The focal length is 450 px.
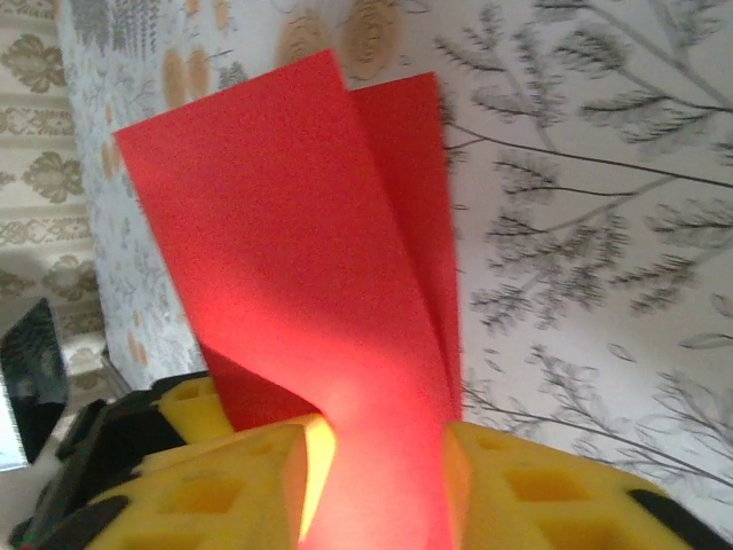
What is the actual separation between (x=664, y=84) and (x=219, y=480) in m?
0.113

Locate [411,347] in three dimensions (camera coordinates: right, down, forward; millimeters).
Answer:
(13, 22, 137)

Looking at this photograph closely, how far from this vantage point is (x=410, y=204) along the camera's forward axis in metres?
0.141

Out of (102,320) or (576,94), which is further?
(102,320)

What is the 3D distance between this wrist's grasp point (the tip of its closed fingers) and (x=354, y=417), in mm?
58

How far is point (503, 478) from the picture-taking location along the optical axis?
67 millimetres

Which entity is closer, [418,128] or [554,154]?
[554,154]

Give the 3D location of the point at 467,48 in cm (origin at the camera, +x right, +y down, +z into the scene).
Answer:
(2.7, -6.3, 12.4)

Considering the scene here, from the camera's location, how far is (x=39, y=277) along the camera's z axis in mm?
610

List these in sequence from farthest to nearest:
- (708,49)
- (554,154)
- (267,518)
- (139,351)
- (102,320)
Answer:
(102,320), (139,351), (554,154), (708,49), (267,518)

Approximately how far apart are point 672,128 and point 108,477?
0.645ft

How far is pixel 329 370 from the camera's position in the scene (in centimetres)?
14.3

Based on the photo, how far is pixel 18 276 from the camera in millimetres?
594

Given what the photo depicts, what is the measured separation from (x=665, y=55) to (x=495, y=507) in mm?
93

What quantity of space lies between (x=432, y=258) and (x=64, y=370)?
139 mm

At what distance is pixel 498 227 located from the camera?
127 mm

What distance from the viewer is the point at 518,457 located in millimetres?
73

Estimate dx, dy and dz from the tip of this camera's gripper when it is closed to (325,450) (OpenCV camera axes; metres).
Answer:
(-0.016, 0.024, 0.058)

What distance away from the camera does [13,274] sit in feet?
1.936

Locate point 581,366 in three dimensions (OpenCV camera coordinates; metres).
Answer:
(0.055, 0.024, 0.115)

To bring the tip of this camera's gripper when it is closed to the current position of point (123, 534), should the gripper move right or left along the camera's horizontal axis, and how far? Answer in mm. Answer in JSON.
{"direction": "left", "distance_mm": 32}

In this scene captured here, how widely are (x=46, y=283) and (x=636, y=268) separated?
72.5cm

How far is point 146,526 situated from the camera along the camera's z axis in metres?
0.057

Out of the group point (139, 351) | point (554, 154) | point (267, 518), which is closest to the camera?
point (267, 518)

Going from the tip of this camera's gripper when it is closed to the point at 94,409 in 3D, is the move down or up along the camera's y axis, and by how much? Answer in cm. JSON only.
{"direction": "down", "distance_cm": 2.5}

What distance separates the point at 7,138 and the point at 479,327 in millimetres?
678

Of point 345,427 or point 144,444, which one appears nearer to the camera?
point 345,427
